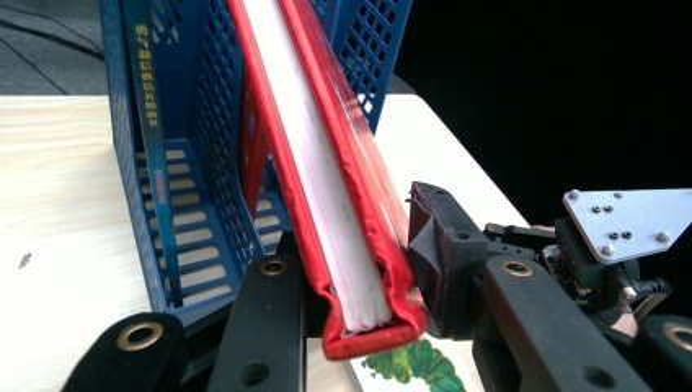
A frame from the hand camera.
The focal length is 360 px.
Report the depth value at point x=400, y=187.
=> 56.8 cm
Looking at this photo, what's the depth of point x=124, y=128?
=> 29.3 cm
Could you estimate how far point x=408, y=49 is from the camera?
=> 182.9 cm
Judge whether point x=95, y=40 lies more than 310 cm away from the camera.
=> no
